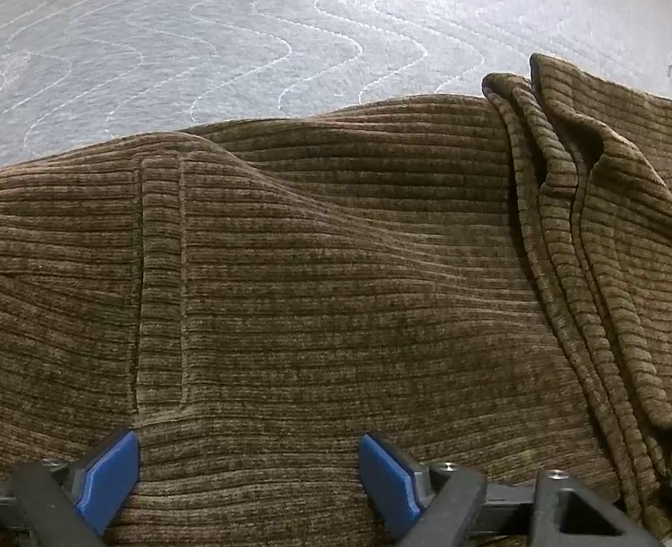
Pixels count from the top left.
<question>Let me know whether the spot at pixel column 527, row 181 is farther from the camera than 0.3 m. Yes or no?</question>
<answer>No</answer>
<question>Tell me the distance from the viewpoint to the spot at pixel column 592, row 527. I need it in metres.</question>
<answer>It's roughly 0.075 m from the lens.</answer>
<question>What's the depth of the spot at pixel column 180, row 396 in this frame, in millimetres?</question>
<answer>About 131 mm from the camera.</answer>
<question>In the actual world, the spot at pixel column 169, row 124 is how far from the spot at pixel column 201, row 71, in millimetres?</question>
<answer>The distance is about 58 mm.</answer>
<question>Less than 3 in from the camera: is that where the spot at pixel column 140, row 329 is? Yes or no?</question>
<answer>No</answer>
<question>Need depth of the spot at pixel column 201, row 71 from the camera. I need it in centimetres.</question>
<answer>It's 29.5 cm away.</answer>
